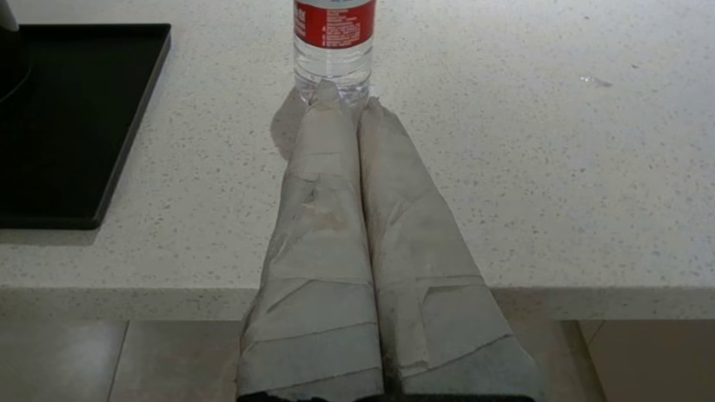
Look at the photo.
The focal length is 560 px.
is pixel x=429, y=21 behind pixel x=36, y=397 depth-wise
Answer in JSON. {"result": false}
is pixel x=56, y=25 behind pixel x=23, y=355 depth-wise
Answer in JSON. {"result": false}
is pixel x=504, y=166 behind pixel x=142, y=18 depth-wise
Answer in JSON. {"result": false}
camera to pixel x=58, y=83 distance pls
Answer in inches. Answer in JSON. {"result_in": 18.3}
